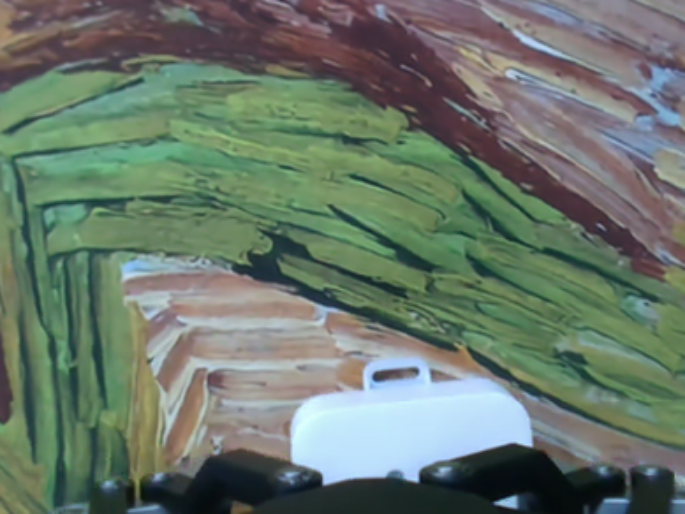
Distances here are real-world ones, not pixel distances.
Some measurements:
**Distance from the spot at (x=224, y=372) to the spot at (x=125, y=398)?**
Approximately 0.032 m.

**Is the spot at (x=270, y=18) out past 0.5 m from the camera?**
Nope.

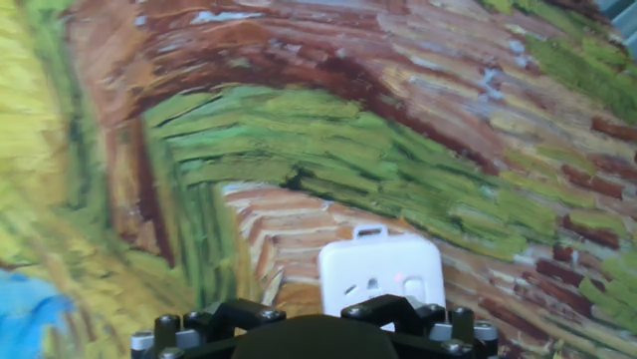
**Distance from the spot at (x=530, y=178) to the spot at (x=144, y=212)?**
Approximately 0.255 m.

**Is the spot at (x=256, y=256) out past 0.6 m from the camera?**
Nope.

